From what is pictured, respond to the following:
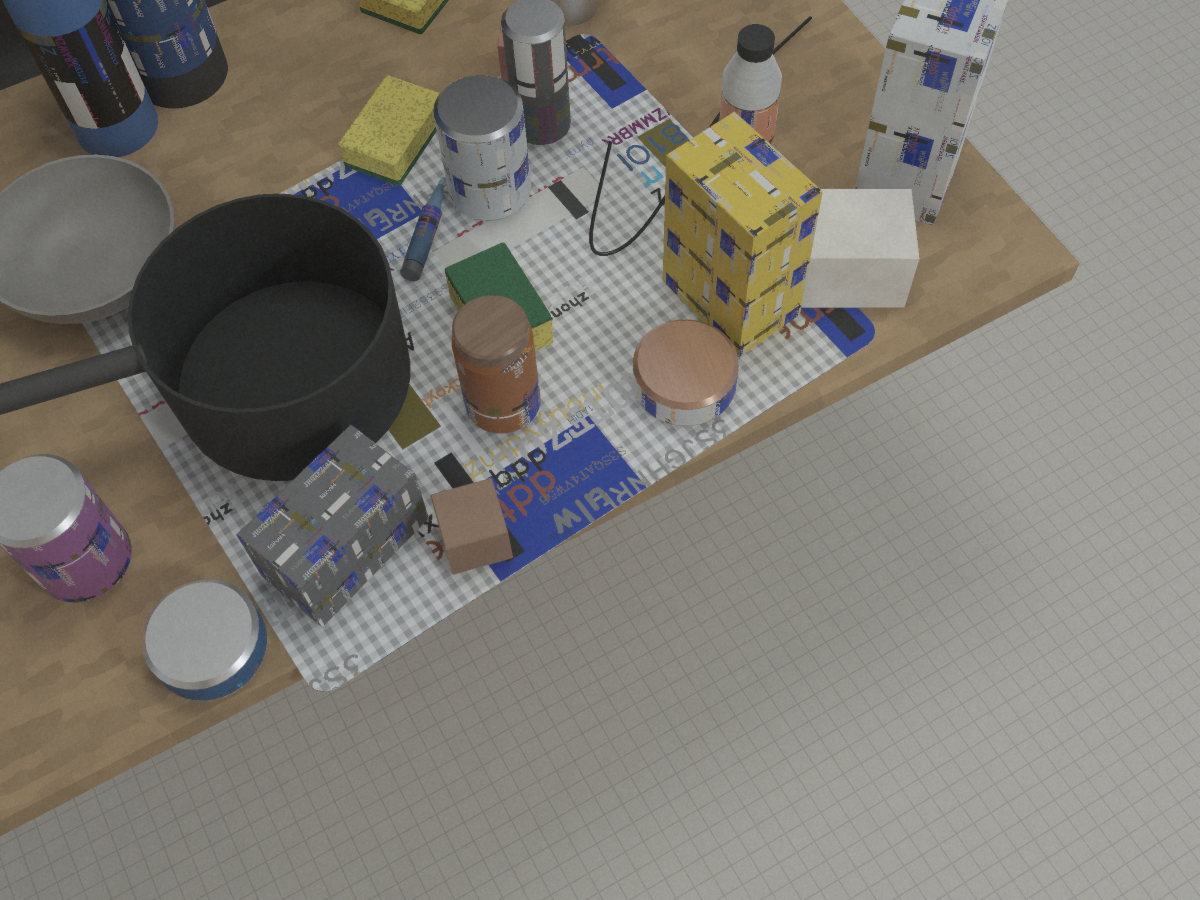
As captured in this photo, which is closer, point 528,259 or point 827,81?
point 528,259

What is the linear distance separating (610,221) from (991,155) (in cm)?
100.1

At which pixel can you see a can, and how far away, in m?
(483, 146), 1.112 m

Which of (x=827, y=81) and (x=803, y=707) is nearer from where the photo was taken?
(x=827, y=81)

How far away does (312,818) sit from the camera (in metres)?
1.557

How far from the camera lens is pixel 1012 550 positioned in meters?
1.694

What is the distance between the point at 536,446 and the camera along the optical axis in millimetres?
1093

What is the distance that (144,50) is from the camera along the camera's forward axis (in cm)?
121.0

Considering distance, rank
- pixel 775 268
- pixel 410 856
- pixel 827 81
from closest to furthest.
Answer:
1. pixel 775 268
2. pixel 827 81
3. pixel 410 856

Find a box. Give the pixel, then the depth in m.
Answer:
[928, 97], 1.066 m

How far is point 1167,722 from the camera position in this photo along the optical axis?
1.586m

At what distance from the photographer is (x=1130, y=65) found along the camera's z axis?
2.069m

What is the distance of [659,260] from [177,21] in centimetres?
47.3

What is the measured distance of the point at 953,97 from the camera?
3.463ft

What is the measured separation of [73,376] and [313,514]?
0.667 ft

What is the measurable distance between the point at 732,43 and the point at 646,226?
0.770 ft

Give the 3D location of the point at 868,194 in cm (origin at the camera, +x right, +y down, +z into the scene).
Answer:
(22.0, -21.0, 111.7)

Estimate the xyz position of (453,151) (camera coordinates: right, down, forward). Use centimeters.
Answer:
(-12.1, -24.7, 112.6)

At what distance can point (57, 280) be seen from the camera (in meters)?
1.177
